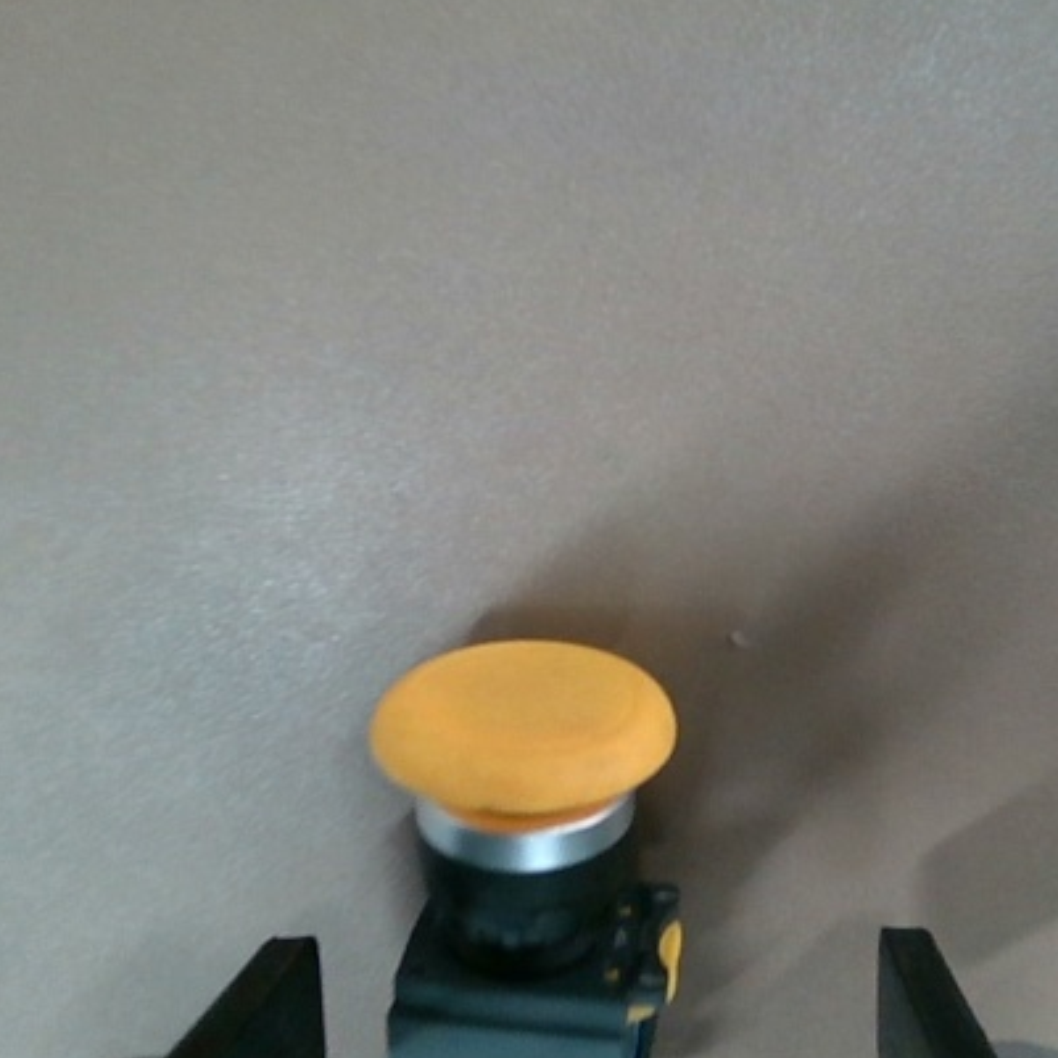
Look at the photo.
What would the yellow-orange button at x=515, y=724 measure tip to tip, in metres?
0.039
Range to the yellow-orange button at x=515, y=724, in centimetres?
12.5
